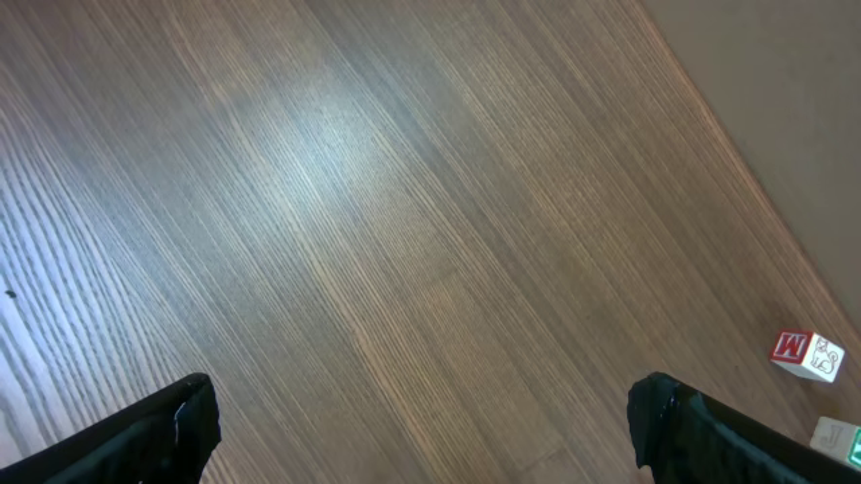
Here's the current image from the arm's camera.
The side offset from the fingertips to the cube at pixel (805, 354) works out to 11.8 in right.
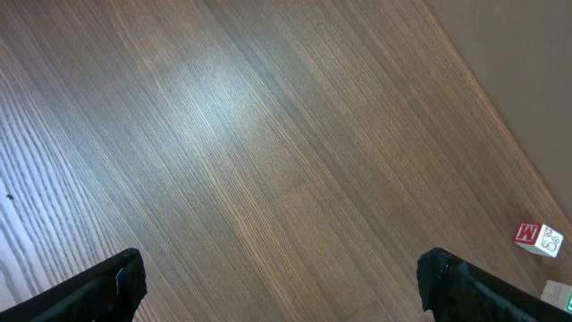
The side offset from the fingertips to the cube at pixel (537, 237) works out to 12.0 in right.
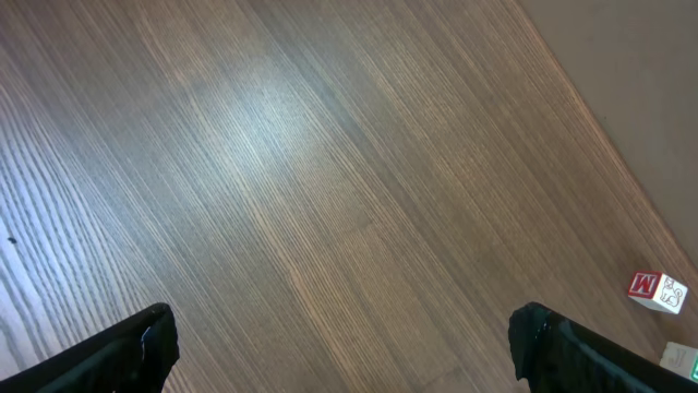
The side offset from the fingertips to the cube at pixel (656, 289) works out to 12.0 in right.
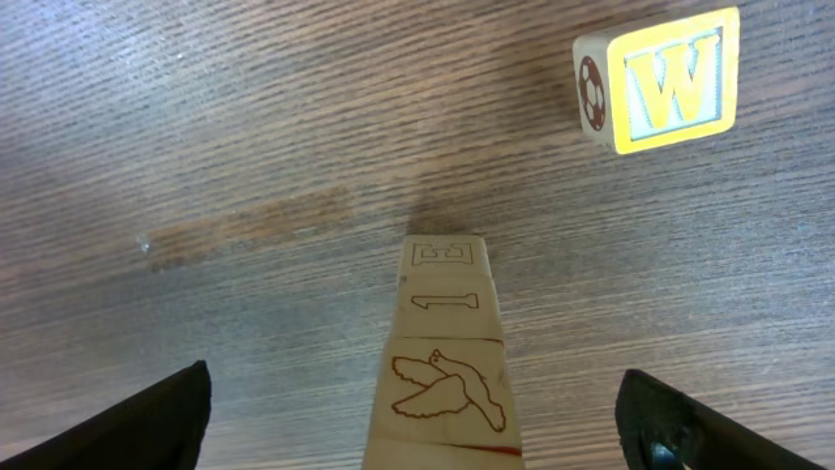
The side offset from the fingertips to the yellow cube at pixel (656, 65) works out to 2.4 in right.
